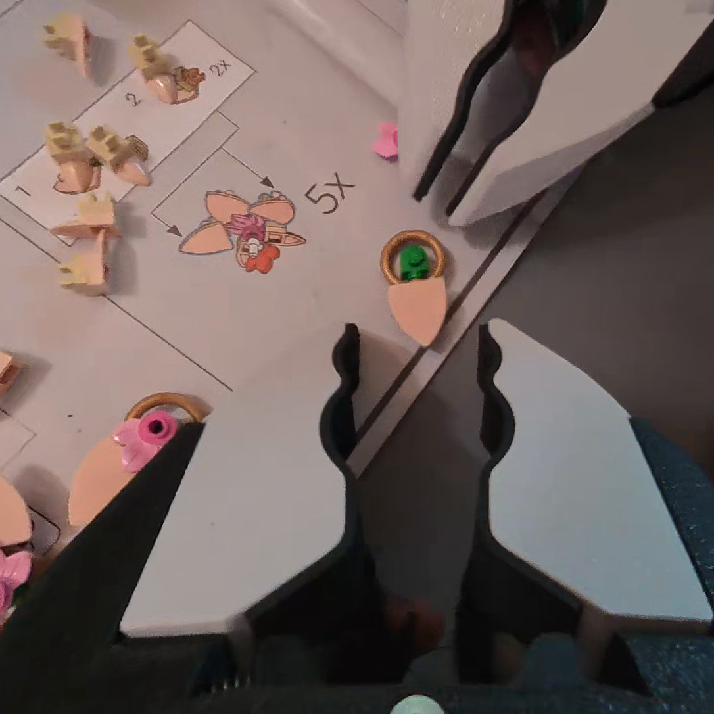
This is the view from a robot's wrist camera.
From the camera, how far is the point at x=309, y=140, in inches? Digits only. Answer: 6.4
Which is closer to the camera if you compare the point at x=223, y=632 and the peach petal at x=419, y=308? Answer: point at x=223, y=632
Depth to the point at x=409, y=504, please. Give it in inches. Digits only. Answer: 5.6
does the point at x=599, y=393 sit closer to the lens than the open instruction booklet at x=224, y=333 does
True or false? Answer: True.
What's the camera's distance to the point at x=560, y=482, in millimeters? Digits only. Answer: 77
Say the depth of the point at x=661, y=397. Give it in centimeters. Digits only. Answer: 15.8
